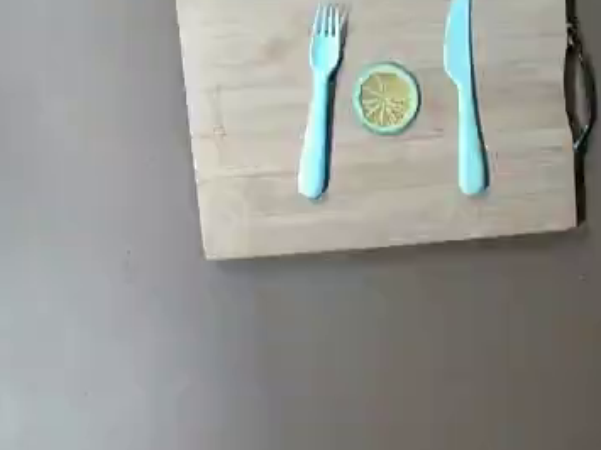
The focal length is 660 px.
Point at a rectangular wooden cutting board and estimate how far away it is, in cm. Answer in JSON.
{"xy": [393, 193], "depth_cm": 58.0}
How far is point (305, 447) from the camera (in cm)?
62.0
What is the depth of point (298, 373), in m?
0.612
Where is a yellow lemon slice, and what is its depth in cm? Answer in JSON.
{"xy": [386, 90], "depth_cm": 57.0}
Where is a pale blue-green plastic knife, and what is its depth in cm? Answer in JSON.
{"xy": [457, 24], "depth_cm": 56.5}
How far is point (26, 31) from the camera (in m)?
0.585
